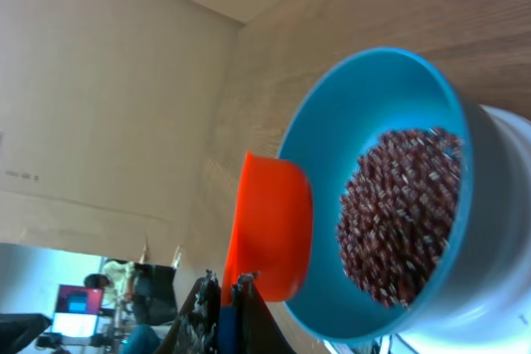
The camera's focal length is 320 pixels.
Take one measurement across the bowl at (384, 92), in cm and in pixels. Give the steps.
Actual size ≈ 13.2 cm
Opposite edges: (396, 49), (410, 327)
Apparent size = √((410 - 396)² + (327 - 49)²) = 278 px
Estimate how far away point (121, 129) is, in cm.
89.6
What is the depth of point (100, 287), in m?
3.000
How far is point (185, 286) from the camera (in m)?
0.860
